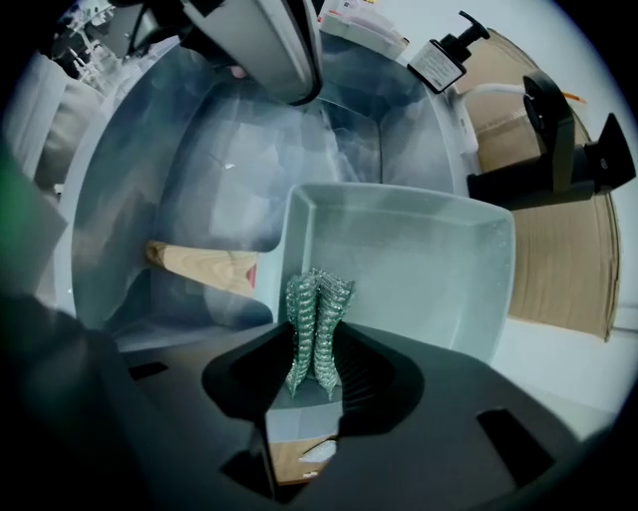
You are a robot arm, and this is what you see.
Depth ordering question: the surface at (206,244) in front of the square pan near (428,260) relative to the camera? no
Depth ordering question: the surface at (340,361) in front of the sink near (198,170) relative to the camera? yes
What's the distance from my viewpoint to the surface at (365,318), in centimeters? 13.2 cm
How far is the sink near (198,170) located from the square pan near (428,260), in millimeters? 296 mm
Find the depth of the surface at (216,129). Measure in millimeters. 167 mm
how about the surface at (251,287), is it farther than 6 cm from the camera yes
